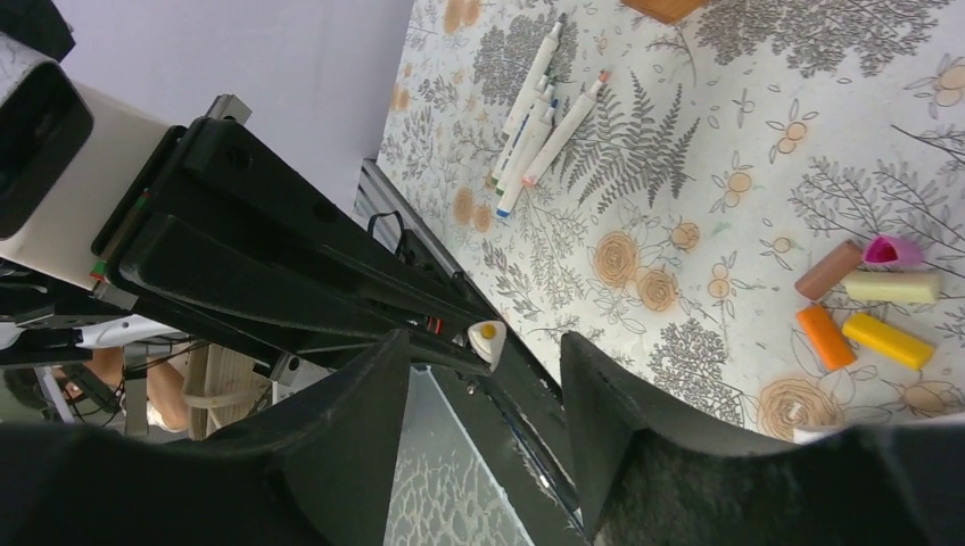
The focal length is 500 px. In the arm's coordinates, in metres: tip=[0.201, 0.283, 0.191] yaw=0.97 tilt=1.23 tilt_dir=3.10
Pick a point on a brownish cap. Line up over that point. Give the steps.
Brownish cap: pixel (842, 261)
Where the gripper would land: (788, 320)
Gap right in the picture ≈ 0.028 m
Gap up in the picture ≈ 0.028 m
Picture right, in the arm's axes = (cos(yaw), sin(yaw)) = (cos(0.97), sin(0.97)) = (0.565, 0.825)
Picture up, in the arm's axes = (-sin(yaw), cos(yaw)) = (-0.825, 0.565)
Move = gap right × picture right + gap up × picture up = 0.028 × (0.565, 0.825) + 0.028 × (-0.825, 0.565) = (-0.007, 0.039) m
Target = tip + move = (0.201, 0.283) + (-0.007, 0.039) = (0.194, 0.322) m
Distance to move = √((-0.007)² + 0.039²) = 0.040 m
Lined up already (within 0.02 m)? 0.040 ≥ 0.02, so no
